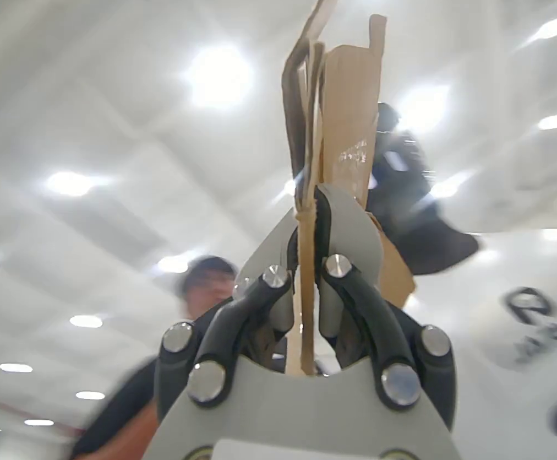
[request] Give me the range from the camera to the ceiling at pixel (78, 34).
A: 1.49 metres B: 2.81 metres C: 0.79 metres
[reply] B
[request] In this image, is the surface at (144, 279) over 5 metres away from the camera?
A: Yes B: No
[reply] B
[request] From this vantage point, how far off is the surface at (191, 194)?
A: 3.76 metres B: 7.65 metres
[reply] A
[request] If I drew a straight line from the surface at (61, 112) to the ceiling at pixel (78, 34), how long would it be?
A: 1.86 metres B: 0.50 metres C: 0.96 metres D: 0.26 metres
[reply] C
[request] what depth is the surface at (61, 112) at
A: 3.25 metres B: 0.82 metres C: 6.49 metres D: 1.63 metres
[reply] A
